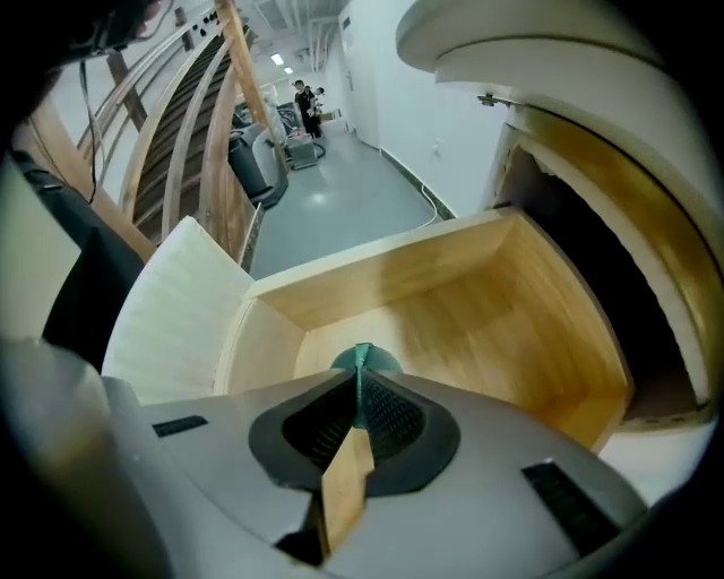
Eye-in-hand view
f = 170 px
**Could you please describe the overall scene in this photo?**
A gripper is positioned over an open, empty-looking wooden drawer that has been pulled out of a pale cabinet. Behind it, a room with a grey floor and white walls stretches back, with a wooden slatted structure on the left. A couple of people and some equipment can be seen in the background.

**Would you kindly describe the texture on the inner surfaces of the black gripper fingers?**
They have a textured surface with a pattern of small, repeated bumps or holes.

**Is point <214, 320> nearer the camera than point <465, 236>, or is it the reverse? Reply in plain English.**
The closer one is point <214, 320>.

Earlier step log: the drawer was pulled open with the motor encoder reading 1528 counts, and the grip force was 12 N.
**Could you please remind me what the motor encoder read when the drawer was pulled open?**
1528 counts

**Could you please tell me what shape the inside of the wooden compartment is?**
It is a roughly rectangular, open-topped box, though the lens makes it look curved.

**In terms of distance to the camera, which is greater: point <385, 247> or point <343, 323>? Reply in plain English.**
Point <343, 323> lies farther out.

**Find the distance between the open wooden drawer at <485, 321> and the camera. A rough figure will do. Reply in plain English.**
Close to 188 mm.

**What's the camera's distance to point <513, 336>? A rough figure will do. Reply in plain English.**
171 mm.

